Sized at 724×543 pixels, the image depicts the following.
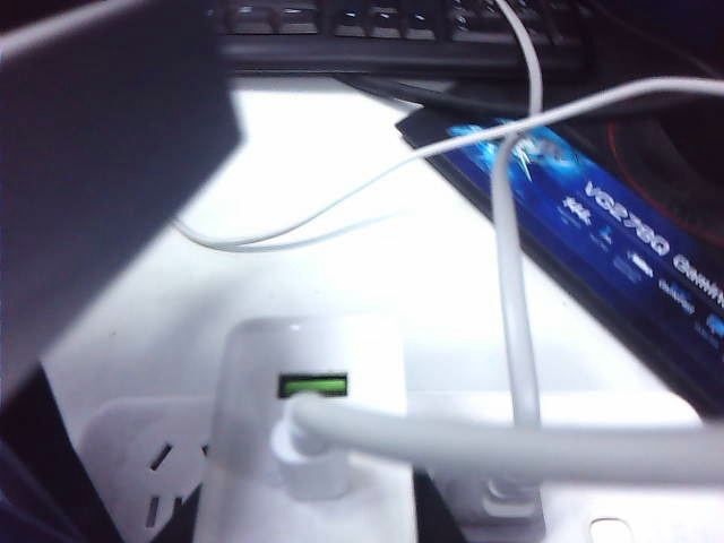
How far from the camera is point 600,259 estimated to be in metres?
0.223

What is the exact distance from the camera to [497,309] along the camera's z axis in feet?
0.711

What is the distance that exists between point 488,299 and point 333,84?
0.515 ft

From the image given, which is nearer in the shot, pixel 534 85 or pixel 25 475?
pixel 25 475

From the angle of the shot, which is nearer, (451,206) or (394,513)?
(394,513)

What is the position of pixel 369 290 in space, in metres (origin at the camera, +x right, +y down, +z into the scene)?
(0.000, 0.009, 0.218)

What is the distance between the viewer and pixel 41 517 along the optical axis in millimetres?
112

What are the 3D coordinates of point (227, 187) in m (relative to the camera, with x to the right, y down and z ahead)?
(-0.067, -0.039, 0.245)

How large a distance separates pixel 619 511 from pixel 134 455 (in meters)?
0.136

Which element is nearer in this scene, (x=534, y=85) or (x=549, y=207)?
(x=549, y=207)

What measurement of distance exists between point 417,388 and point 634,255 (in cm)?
11.4

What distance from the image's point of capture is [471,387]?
19.6cm

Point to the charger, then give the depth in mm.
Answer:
[311, 386], 88 mm

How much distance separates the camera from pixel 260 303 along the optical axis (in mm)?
211

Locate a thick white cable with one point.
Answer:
[509, 447]

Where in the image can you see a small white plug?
(509, 498)

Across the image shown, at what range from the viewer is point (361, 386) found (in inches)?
3.44

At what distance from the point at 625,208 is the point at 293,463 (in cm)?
21.8

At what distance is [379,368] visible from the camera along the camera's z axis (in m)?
0.089

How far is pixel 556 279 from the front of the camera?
226 millimetres
